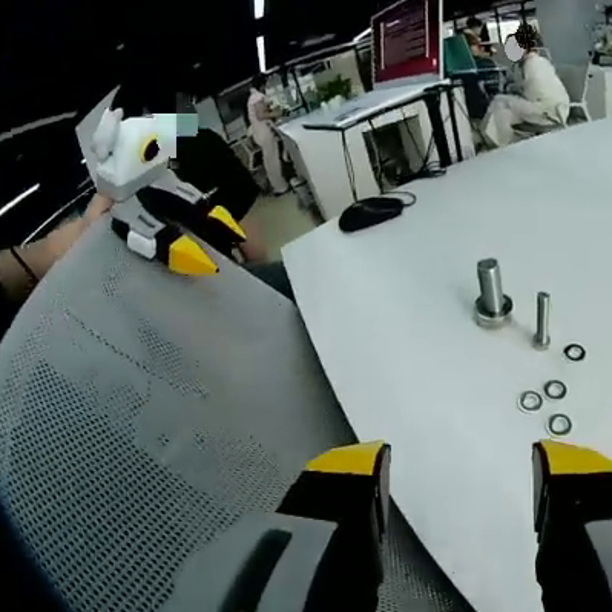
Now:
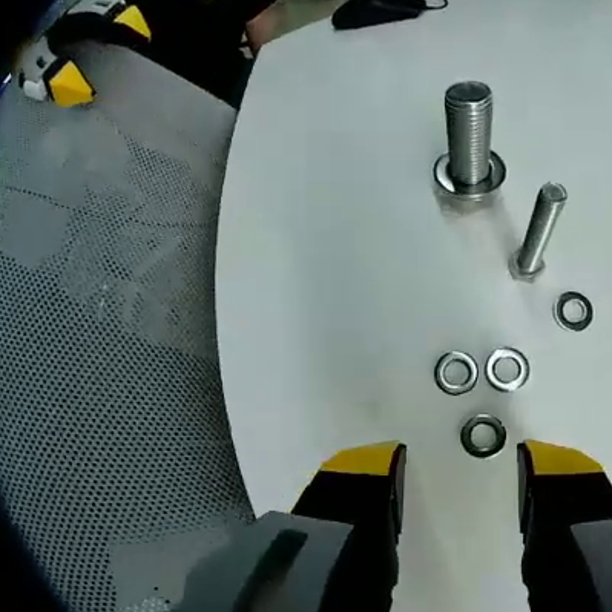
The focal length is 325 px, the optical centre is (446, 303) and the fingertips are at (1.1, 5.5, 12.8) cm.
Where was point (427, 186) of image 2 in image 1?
[468, 320]
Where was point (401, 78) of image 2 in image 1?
[416, 261]
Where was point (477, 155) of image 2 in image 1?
[497, 297]
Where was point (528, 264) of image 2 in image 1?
[542, 339]
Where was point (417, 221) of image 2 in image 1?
[473, 340]
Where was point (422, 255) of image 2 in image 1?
[483, 355]
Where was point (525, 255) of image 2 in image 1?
[540, 335]
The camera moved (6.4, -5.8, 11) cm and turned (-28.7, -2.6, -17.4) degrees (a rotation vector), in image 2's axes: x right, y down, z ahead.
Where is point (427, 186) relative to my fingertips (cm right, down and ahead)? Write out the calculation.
Same point in image 1: (468, 320)
Lens distortion: small
Corrected for the turn = (468, 320) rotated by (28.7, 2.6, 17.4) degrees = (506, 158)
Parallax in x = 506 - 427 = 79 px
Pixels from centre = 506 - 446 = 60 px
Depth = (focal length * move right - pixels from centre * move ahead) / parallax = (325 * 6.4 - 60 * 11) / 79 = (2080 - 660) / 79 = 1420 / 79 = 18.0 cm
Right of the camera: about -1.1 cm
Down from the camera: about -6.8 cm
Offset = (right, down, depth) - fingertips = (-1.1, -6.8, 18.0) - (1.1, 5.5, 12.8) = (-2.2, -12.3, 5.2) cm
Is that point where the fingertips would close? no
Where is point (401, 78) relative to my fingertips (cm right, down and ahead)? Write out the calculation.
Same point in image 1: (416, 261)
Lens distortion: too large to triangulate
Depth by eye: about 21.7 cm
Right of the camera: about -3.7 cm
Down from the camera: about -18.3 cm
Offset = (right, down, depth) - fingertips = (-3.7, -18.3, 21.7) - (1.1, 5.5, 12.8) = (-4.8, -23.8, 8.9) cm
Is that point where the fingertips would close? no
